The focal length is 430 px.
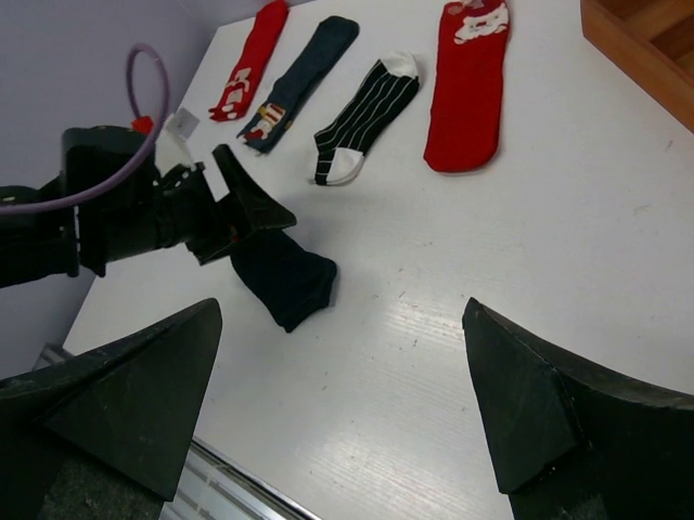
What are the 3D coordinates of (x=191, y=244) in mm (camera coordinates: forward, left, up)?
(464, 179, 15)

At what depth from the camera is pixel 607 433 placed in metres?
0.064

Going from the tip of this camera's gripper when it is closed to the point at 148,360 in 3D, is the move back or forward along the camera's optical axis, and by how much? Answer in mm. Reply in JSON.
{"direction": "back", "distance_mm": 51}

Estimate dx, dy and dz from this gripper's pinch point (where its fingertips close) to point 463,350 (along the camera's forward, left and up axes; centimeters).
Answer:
(23.2, -10.2, -6.5)

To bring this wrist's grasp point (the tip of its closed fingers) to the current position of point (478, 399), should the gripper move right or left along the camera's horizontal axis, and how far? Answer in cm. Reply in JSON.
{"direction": "right", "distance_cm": 4.4}

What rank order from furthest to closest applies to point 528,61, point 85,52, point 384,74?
point 85,52 → point 384,74 → point 528,61

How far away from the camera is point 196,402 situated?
128 millimetres

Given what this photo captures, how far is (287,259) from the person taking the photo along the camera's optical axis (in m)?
0.505

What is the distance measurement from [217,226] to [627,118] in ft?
1.325

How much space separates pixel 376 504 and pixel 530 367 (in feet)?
1.115

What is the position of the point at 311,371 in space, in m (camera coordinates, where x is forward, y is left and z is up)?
(0.456, 0.047, -0.121)

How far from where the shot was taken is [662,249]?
33.0cm

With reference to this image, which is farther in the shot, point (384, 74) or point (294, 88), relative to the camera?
point (294, 88)

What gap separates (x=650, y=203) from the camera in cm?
34.7

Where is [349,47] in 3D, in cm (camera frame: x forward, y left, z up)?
(62.9, 0.9, 31.4)

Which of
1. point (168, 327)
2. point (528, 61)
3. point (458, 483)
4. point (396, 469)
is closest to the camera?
point (168, 327)

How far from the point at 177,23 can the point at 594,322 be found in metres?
0.935

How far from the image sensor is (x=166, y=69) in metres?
0.860

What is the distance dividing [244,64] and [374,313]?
0.553m

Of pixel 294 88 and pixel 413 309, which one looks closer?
pixel 413 309

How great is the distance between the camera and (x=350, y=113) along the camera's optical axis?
559mm

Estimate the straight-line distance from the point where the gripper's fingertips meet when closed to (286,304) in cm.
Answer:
34.9

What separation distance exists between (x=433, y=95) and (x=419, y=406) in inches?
13.91

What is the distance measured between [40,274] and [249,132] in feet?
1.267

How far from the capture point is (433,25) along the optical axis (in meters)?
0.555

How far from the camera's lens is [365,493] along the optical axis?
0.378m
